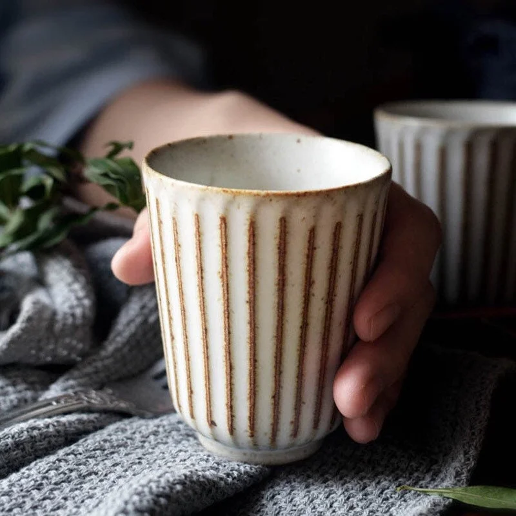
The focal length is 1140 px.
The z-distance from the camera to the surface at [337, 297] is 373 millimetres.
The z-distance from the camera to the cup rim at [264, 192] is 348 millimetres.
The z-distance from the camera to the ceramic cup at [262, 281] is 361 millimetres.
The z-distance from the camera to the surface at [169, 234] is 368 millimetres.
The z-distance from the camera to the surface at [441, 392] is 435 millimetres.
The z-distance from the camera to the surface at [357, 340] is 392 millimetres.
